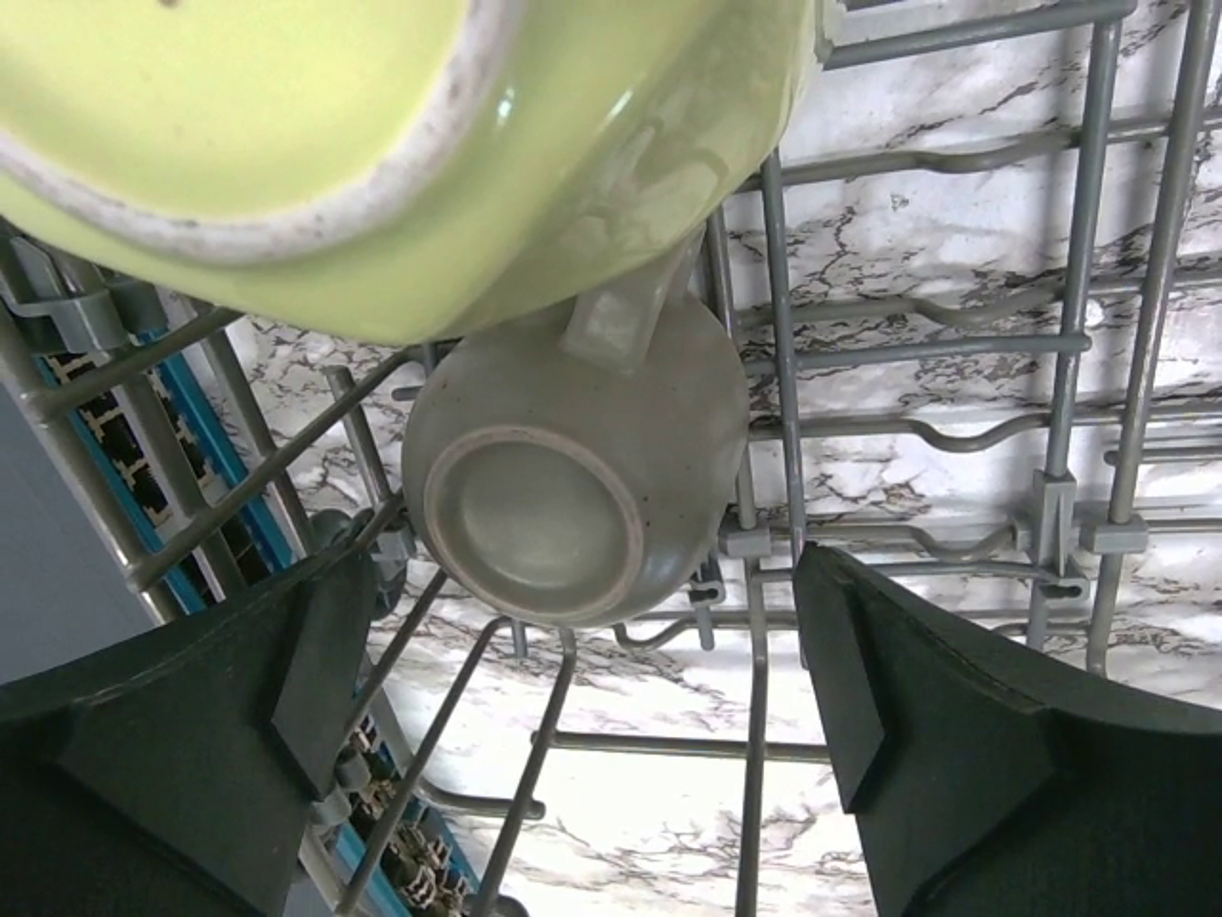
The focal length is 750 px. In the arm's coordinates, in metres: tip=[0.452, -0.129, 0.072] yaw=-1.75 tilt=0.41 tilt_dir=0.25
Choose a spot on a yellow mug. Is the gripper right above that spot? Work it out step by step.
Yellow mug: at (371, 170)
Going straight down, the gripper lands at: (583, 562)
Gap right in the picture: about 0.006 m, ignoring height (the point only appears left of the landing spot because of the viewpoint)
Gap up in the picture: about 0.082 m
Picture right, in the arm's axes = (cos(yaw), sin(yaw)) = (cos(-1.75), sin(-1.75)) = (-0.178, -0.984)
Picture up, in the arm's axes = (-sin(yaw), cos(yaw)) = (0.984, -0.178)
Move = gap right * picture right + gap up * picture up = 0.006 * (-0.178, -0.984) + 0.082 * (0.984, -0.178) = (0.080, -0.021) m
Target = tip + move = (0.452, -0.129) + (0.080, -0.021) = (0.532, -0.150) m
Distance to move = sqrt(0.080^2 + (-0.021)^2) = 0.083 m
Lined up (within 0.02 m)? 0.083 >= 0.02, so no
